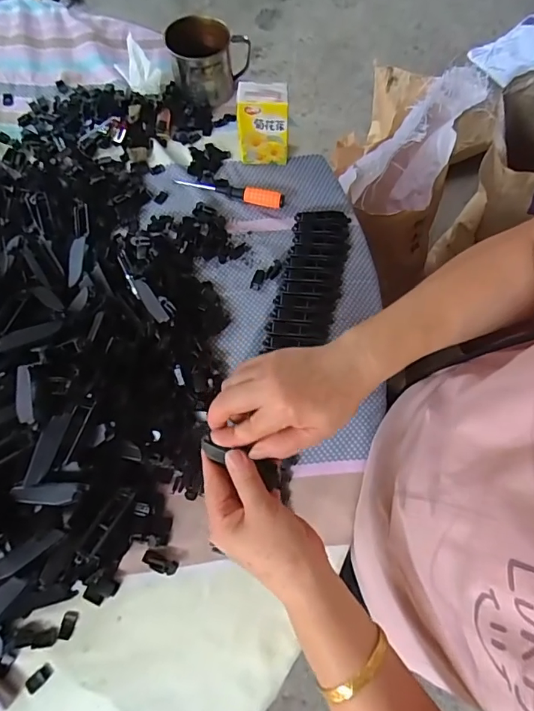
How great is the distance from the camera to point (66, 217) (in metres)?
0.60

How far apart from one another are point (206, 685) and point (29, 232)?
0.53 metres

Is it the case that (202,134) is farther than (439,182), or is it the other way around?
(439,182)

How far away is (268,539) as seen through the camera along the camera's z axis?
33.2cm

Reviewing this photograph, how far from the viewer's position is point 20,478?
1.492 ft

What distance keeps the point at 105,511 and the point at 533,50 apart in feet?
7.90

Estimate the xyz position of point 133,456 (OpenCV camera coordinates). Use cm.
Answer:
(-13.5, 10.0, 48.9)

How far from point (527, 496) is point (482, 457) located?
0.04m

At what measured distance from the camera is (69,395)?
465mm

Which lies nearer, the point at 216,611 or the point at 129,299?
the point at 216,611

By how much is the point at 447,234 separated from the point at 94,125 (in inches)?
45.20

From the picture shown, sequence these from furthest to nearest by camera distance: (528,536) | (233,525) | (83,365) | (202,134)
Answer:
1. (202,134)
2. (83,365)
3. (233,525)
4. (528,536)

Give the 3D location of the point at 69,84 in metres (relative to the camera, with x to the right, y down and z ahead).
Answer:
(-0.310, -0.427, 0.688)

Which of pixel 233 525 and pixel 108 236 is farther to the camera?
pixel 108 236

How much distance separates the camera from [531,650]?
0.703 ft

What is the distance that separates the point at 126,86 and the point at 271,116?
0.903ft

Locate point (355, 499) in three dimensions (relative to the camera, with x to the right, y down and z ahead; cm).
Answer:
(9.7, 15.2, 51.2)

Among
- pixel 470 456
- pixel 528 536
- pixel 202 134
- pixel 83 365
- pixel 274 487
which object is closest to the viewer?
pixel 528 536

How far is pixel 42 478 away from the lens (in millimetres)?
444

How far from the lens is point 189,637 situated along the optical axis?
483mm

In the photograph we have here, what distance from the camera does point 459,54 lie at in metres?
1.94

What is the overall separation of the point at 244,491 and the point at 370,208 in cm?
106.8

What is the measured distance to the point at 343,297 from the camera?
583 millimetres
